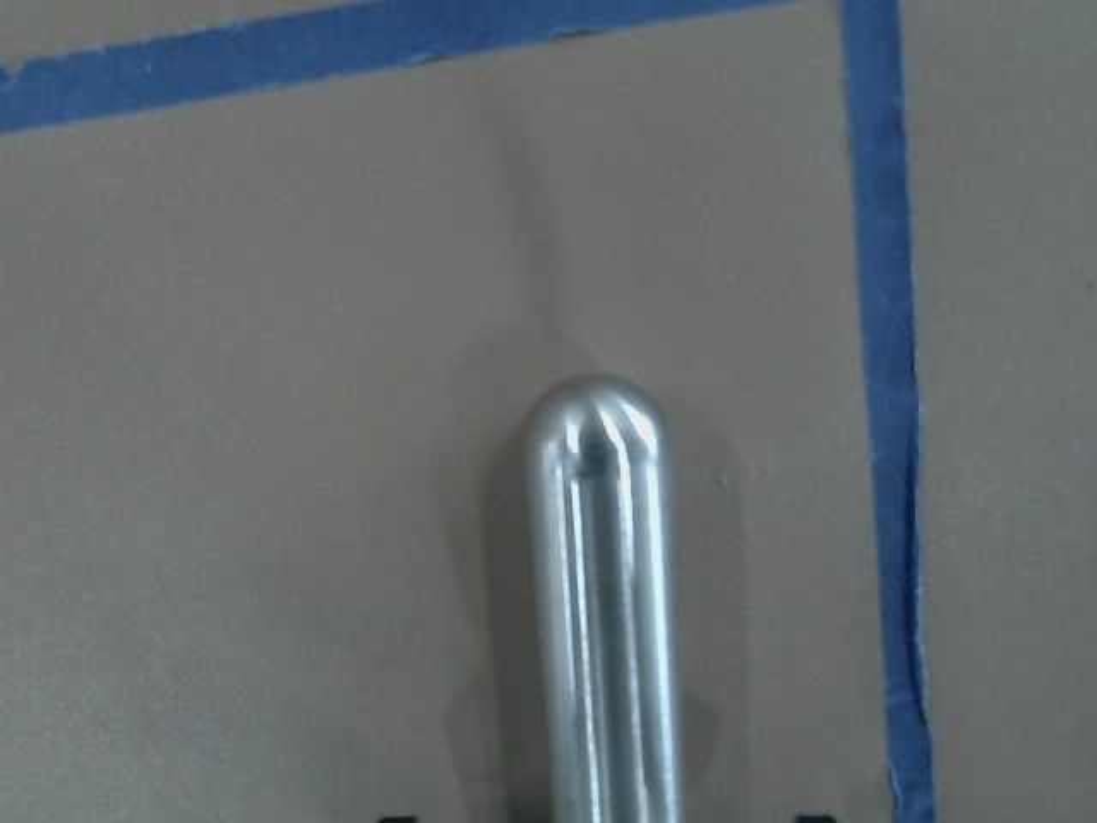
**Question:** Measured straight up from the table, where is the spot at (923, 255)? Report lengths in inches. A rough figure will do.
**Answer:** It's 0 inches up.

